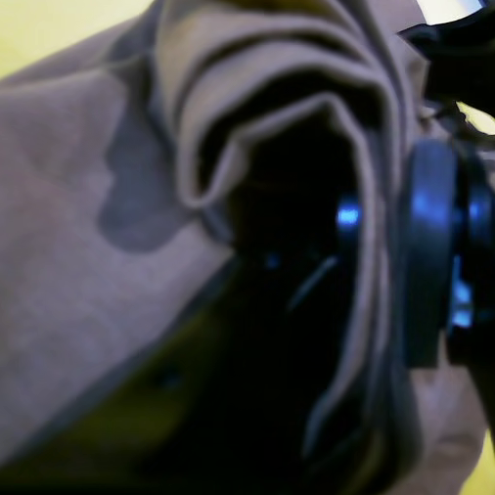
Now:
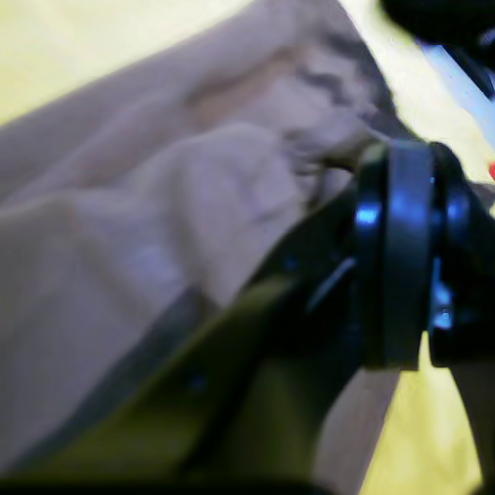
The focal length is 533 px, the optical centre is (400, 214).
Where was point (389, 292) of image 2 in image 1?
moved
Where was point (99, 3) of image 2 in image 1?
out of view
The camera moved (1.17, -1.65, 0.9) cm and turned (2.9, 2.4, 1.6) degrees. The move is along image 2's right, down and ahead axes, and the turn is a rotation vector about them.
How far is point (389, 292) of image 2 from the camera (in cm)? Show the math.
Same point in image 1: it moved, so can't triangulate
Depth ~ 9.7 cm
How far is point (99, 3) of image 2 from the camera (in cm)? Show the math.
Same point in image 1: out of view, so can't triangulate
Depth ~ 21.4 cm
